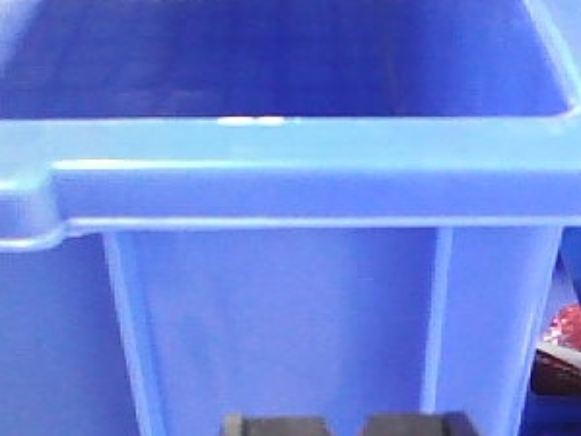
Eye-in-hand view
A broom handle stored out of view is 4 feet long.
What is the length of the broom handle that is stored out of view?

The broom handle is 4 feet long.

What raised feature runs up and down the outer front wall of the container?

The outer front wall has raised vertical ribs.

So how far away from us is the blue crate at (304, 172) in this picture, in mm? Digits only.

178

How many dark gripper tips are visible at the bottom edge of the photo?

There are two dark gripper tips at the bottom edge.

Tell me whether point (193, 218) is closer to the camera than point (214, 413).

yes

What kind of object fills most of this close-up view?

A blue plastic bin

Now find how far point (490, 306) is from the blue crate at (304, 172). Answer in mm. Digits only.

65

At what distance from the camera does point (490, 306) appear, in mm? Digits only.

217

